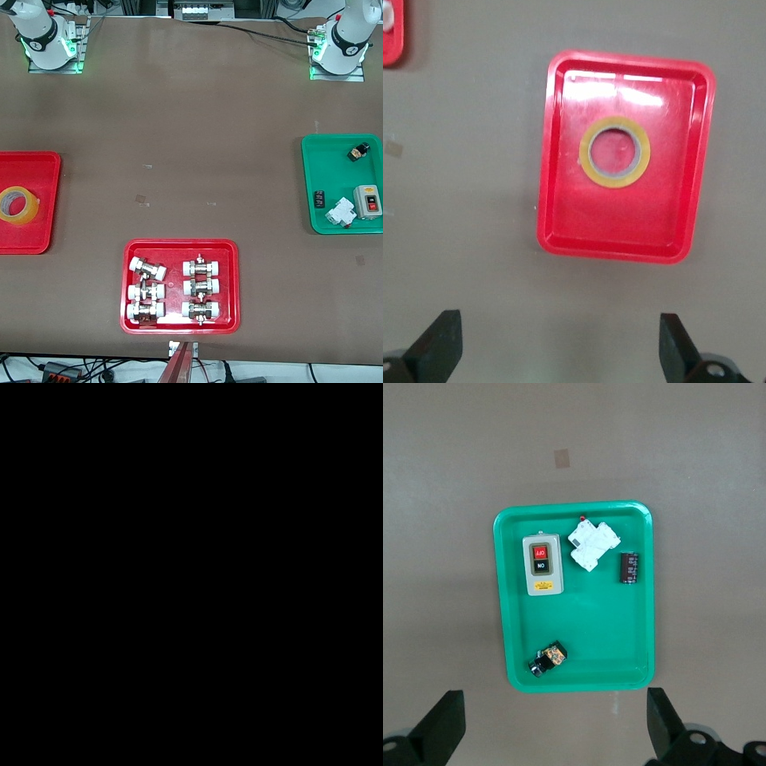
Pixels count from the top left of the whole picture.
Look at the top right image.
Question: What's the range from the camera to the roll seen at column 614, row 152?
Answer: 0.576 meters

Question: What's the range from the camera to the surface at column 749, row 109?
Answer: 0.553 meters

Question: What's the range from the camera to the tray seen at column 567, row 223?
Answer: 0.600 meters

